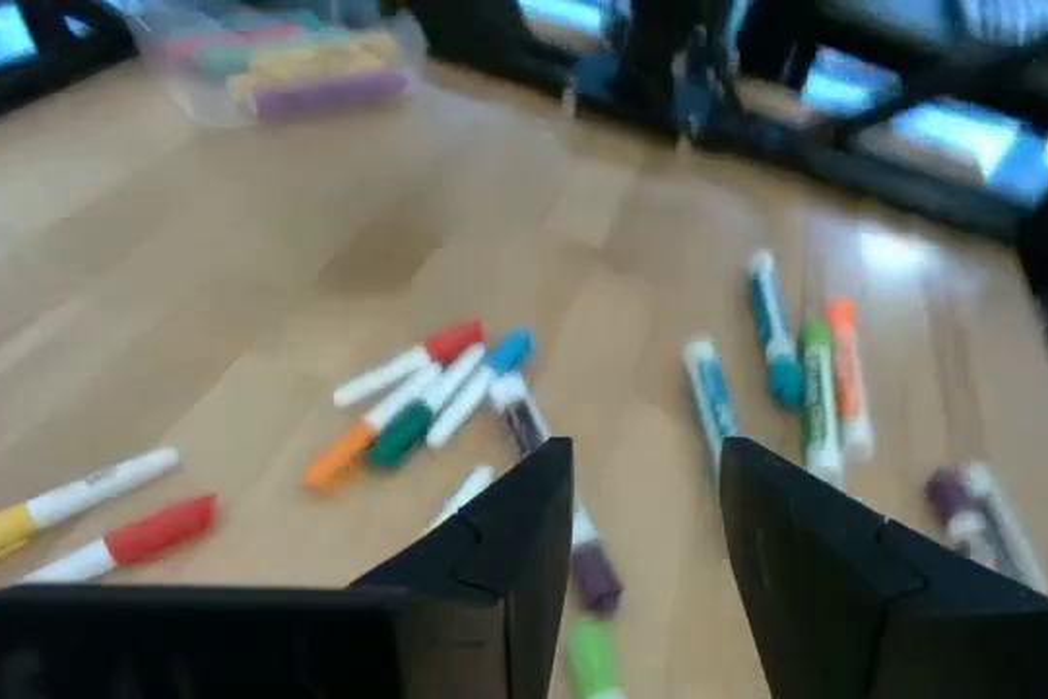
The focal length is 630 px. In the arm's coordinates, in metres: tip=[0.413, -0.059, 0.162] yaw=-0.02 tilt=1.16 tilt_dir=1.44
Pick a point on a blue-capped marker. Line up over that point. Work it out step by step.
Blue-capped marker: pixel (513, 350)
Spot straight below the gripper: below the image
Error right in the image ≈ -0.008 m
Error up in the image ≈ 0.176 m
Image right, in the arm's axes = (cos(yaw), sin(yaw)) = (cos(-0.02), sin(-0.02)) = (1.000, -0.020)
Image up, in the arm's axes = (-sin(yaw), cos(yaw)) = (0.020, 1.000)
Move = error right * image right + error up * image up = -0.008 * (1.000, -0.020) + 0.176 * (0.020, 1.000) = (-0.004, 0.176) m
Target = tip + move = (0.413, -0.059) + (-0.004, 0.176) = (0.409, 0.117) m
Length of the move = sqrt((-0.004)^2 + 0.176^2) = 0.176 m
Lined up before moving (within 0.02 m)? 0.176 >= 0.02, so no
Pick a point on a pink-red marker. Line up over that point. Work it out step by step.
Pink-red marker: pixel (132, 544)
Spot straight below the gripper: below the image
Error right in the image ≈ -0.141 m
Error up in the image ≈ 0.052 m
Image right, in the arm's axes = (cos(yaw), sin(yaw)) = (cos(-0.02), sin(-0.02)) = (1.000, -0.020)
Image up, in the arm's axes = (-sin(yaw), cos(yaw)) = (0.020, 1.000)
Move = error right * image right + error up * image up = -0.141 * (1.000, -0.020) + 0.052 * (0.020, 1.000) = (-0.140, 0.055) m
Target = tip + move = (0.413, -0.059) + (-0.140, 0.055) = (0.273, -0.004) m
Length of the move = sqrt((-0.140)^2 + 0.055^2) = 0.150 m
Lined up before moving (within 0.02 m)? 0.150 >= 0.02, so no
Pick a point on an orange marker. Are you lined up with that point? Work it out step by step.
Orange marker: pixel (336, 459)
Spot straight below the gripper: below the image
Error right in the image ≈ -0.079 m
Error up in the image ≈ 0.098 m
Image right, in the arm's axes = (cos(yaw), sin(yaw)) = (cos(-0.02), sin(-0.02)) = (1.000, -0.020)
Image up, in the arm's axes = (-sin(yaw), cos(yaw)) = (0.020, 1.000)
Move = error right * image right + error up * image up = -0.079 * (1.000, -0.020) + 0.098 * (0.020, 1.000) = (-0.077, 0.100) m
Target = tip + move = (0.413, -0.059) + (-0.077, 0.100) = (0.336, 0.041) m
Length of the move = sqrt((-0.077)^2 + 0.100^2) = 0.126 m
Lined up (within 0.02 m)? 0.126 >= 0.02, so no
